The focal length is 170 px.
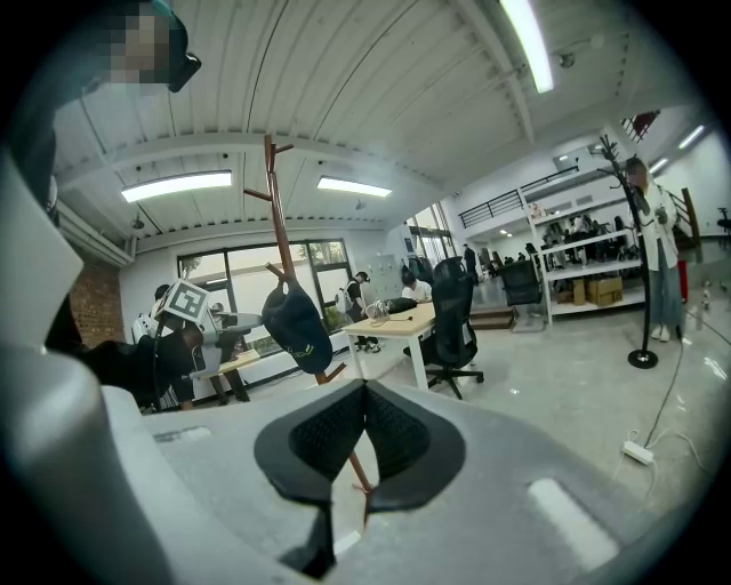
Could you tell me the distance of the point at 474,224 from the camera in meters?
5.732

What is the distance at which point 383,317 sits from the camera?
160.8cm

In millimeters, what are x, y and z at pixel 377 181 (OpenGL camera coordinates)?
(117, 1883, -2551)

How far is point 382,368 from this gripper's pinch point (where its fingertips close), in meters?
2.329

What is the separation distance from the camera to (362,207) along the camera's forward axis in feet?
8.651

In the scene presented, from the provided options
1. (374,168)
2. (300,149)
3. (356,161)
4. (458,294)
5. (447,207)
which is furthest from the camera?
(447,207)

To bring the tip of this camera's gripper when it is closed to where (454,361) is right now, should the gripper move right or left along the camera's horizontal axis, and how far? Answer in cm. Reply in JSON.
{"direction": "right", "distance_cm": 61.3}

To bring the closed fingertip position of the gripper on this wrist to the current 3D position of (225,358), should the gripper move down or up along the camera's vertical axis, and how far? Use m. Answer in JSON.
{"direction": "down", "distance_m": 0.071}

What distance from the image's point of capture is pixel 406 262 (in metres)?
4.539

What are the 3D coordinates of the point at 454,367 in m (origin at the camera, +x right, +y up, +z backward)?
(0.634, -0.548, -1.183)

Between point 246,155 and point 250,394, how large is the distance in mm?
3141

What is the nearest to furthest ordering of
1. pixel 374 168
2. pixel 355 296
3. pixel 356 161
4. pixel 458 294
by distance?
pixel 458 294
pixel 356 161
pixel 374 168
pixel 355 296

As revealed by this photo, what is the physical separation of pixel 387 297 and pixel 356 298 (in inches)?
35.30

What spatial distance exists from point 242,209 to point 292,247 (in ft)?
4.222

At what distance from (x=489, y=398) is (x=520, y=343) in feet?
3.468

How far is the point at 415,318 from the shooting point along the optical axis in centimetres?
137.1

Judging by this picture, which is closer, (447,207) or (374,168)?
(374,168)

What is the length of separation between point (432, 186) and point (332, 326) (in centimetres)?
345.6

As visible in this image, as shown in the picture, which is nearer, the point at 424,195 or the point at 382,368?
the point at 382,368

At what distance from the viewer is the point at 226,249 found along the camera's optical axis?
2572mm

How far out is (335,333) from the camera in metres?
3.701

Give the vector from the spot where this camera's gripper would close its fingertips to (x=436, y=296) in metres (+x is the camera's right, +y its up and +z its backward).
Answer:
(0.447, 0.044, -0.995)

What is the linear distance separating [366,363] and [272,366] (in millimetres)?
1589

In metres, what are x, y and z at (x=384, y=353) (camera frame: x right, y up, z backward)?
(0.227, -0.956, -2.733)

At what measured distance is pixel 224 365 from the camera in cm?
128.8

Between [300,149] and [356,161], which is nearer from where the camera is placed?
[300,149]

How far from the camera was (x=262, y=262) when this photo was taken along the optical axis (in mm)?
2981
